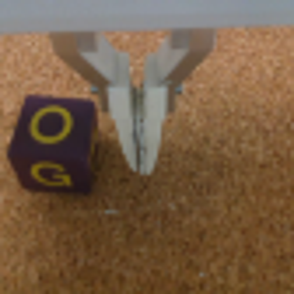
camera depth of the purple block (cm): 17
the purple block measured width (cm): 4
